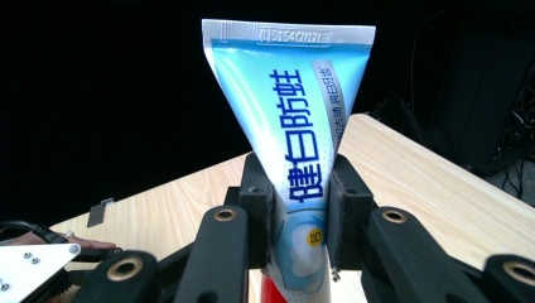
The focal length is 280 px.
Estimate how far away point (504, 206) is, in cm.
33.3
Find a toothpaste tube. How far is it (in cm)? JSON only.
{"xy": [288, 67], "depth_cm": 9.3}
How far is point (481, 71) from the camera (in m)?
1.009
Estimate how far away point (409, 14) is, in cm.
108.2
